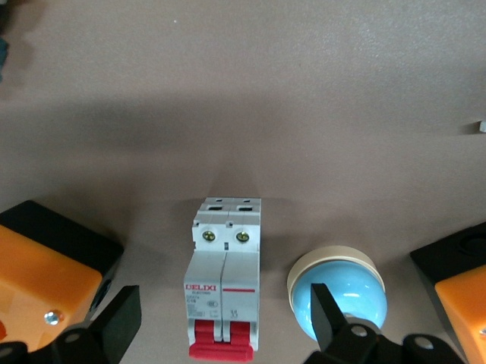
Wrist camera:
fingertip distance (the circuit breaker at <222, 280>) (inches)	1.2
